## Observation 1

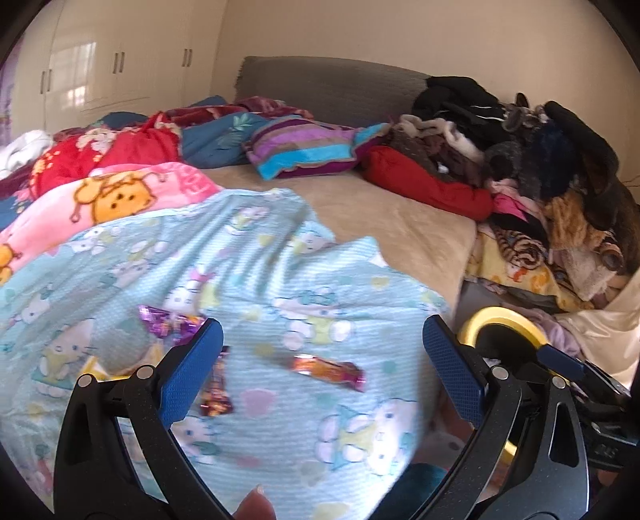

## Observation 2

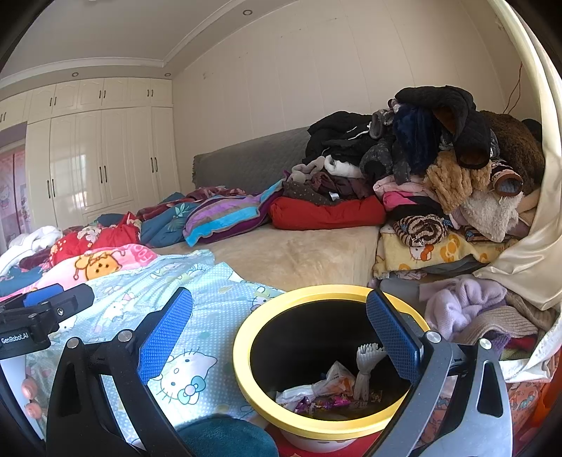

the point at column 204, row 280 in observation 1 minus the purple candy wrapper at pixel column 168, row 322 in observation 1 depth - 0.096 metres
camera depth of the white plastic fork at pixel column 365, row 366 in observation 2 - 0.309 metres
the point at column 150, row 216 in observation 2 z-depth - 1.334 metres
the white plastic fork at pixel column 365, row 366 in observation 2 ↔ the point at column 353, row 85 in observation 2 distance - 1.848 metres
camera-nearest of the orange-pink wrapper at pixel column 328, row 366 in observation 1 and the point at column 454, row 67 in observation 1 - the orange-pink wrapper at pixel column 328, row 366 in observation 1
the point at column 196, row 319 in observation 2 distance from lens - 0.368 metres
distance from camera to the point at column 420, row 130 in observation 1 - 0.846 metres
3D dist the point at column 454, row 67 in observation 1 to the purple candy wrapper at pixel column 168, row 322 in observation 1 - 1.898 metres
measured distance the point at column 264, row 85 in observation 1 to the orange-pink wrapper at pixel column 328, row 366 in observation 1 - 2.114 metres
